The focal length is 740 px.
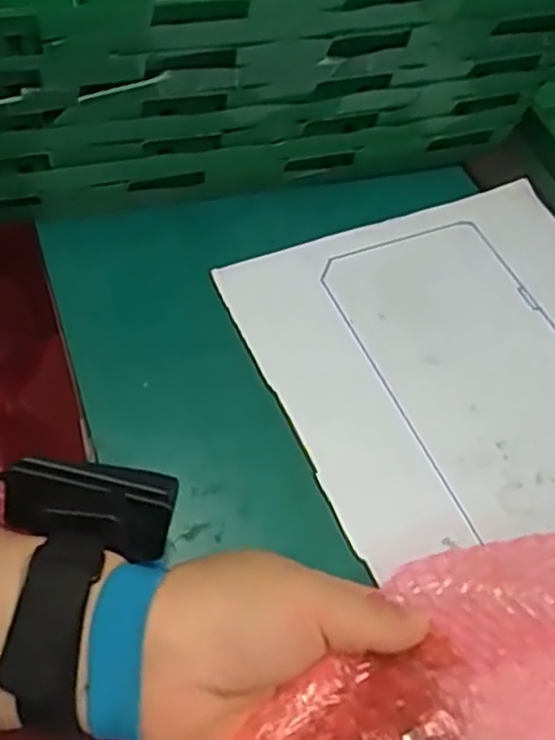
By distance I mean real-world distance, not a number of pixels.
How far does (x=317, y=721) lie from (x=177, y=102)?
0.986ft

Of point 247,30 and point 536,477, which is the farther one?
point 536,477

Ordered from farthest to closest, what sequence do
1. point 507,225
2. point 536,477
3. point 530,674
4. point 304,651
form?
point 507,225
point 536,477
point 530,674
point 304,651

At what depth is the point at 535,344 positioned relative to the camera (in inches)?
17.74

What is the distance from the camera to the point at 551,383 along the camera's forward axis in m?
0.436

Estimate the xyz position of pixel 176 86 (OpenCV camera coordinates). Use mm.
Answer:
(-54, -153, 381)

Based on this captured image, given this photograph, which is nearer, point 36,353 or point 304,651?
point 304,651

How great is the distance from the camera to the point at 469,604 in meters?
0.334

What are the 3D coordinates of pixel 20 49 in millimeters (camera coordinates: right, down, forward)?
(-124, -155, 332)

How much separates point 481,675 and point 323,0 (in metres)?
0.308

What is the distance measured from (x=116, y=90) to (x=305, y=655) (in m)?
0.278

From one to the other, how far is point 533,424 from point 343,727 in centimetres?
20.3

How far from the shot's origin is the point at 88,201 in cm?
43.7

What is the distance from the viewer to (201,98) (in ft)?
1.296

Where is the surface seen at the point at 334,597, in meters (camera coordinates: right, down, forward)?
(0.020, 0.085, 0.298)

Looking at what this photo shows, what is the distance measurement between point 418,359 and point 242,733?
223 mm

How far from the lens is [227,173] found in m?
0.457

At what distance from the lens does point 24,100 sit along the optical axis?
354mm

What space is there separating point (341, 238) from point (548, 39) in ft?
0.554

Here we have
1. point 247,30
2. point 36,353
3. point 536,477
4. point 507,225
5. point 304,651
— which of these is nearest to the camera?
point 304,651

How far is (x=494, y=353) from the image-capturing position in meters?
0.442

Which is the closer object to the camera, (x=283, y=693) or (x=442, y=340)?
(x=283, y=693)

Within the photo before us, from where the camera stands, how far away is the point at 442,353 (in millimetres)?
439
